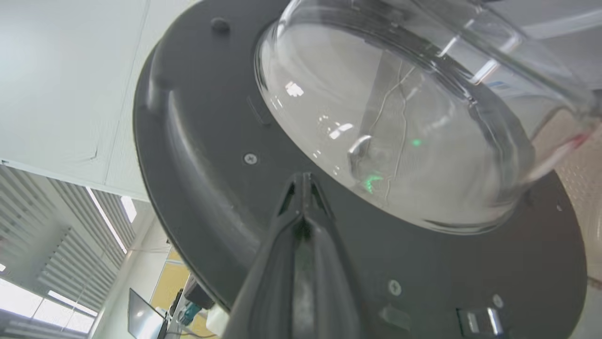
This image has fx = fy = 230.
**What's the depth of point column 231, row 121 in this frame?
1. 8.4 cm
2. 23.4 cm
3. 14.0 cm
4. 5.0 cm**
3.

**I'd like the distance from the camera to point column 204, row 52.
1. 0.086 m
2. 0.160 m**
2.

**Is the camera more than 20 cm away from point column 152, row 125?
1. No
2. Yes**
1.

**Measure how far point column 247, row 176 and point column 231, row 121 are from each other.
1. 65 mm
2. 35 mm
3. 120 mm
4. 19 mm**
2.

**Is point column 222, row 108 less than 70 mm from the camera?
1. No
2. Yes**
1.

